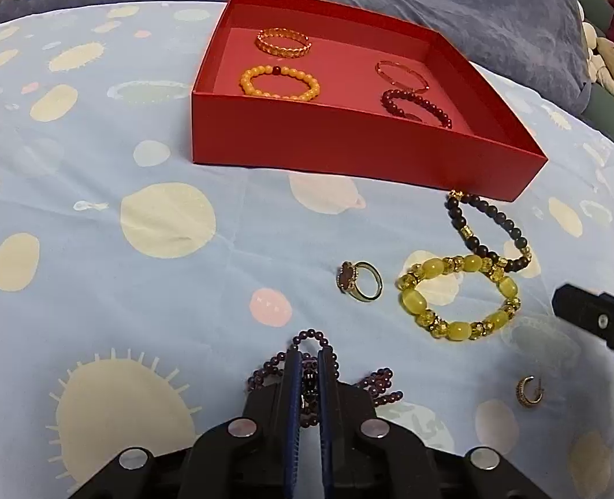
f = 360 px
I want the one farther from the camera, the surface at x=534, y=262 or the surface at x=551, y=364.
surface at x=534, y=262
I want the one farther from the camera, the surface at x=445, y=373 or the surface at x=499, y=26.
surface at x=499, y=26
I want the one farther from the camera, the surface at x=274, y=195 or the surface at x=564, y=299.
surface at x=274, y=195
For the log: distance between the surface at x=534, y=262 and the surface at x=551, y=364 in cm? Digits only.
7.9
Measure the straight-line distance from the surface at x=499, y=26 to the surface at x=476, y=261. Answer in cm. Digits only.
118.5
Depth of the surface at x=476, y=261 from the viewer in cm? Digits only.
19.7
